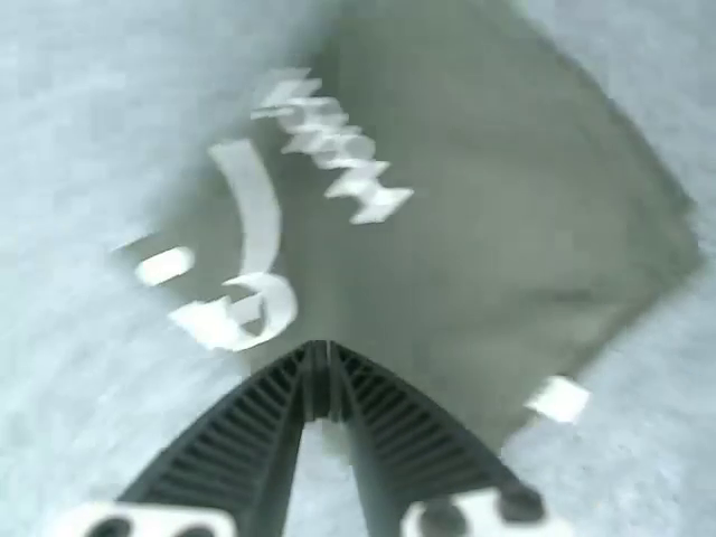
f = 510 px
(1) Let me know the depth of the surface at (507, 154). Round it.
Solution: 18 centimetres.
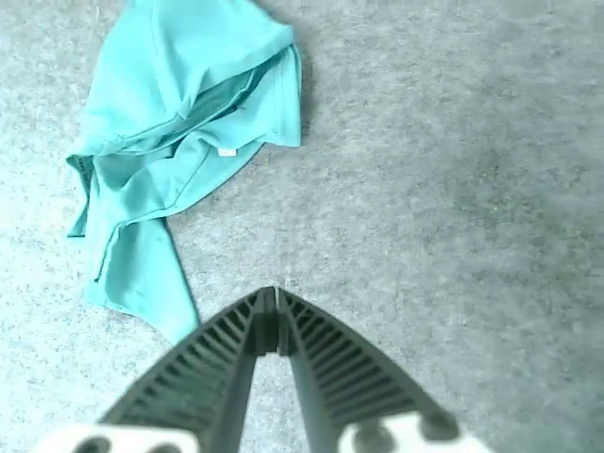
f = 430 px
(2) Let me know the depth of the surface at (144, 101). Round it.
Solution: 24 centimetres.
